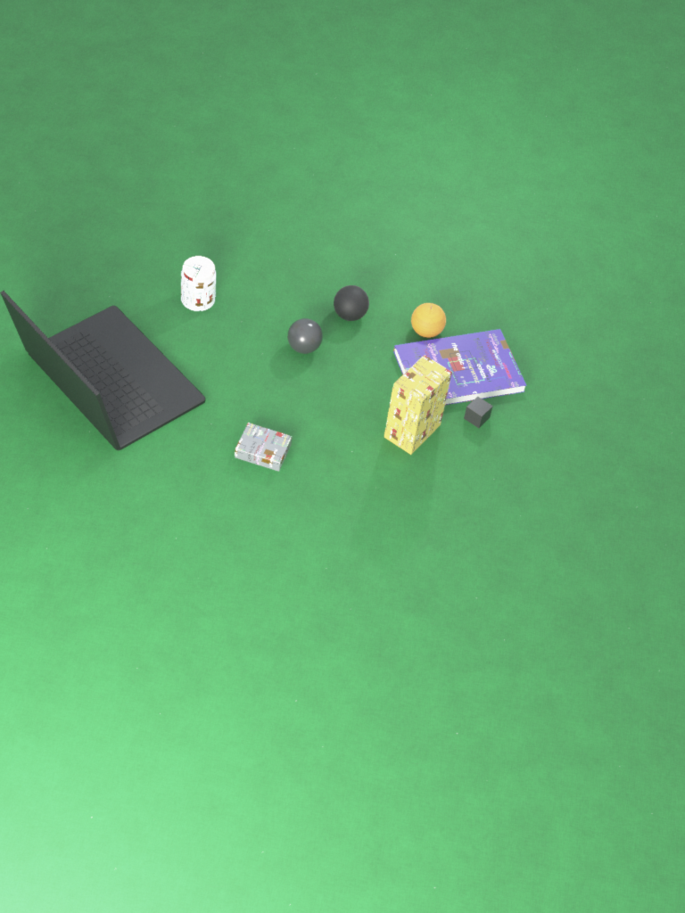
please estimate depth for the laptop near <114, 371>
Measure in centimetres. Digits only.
300
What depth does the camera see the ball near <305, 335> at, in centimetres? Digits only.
304
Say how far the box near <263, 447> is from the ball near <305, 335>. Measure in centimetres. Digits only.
27
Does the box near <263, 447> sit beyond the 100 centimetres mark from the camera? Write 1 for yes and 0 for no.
1
